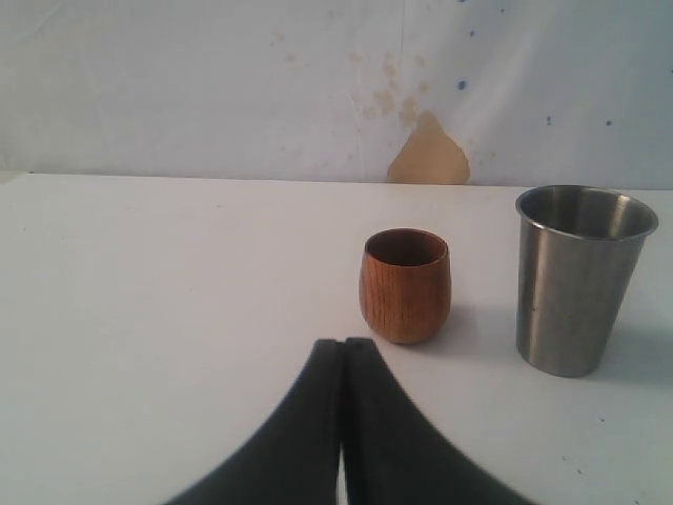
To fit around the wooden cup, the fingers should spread 72 millimeters.
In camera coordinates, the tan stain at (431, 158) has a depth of 683 millimeters.
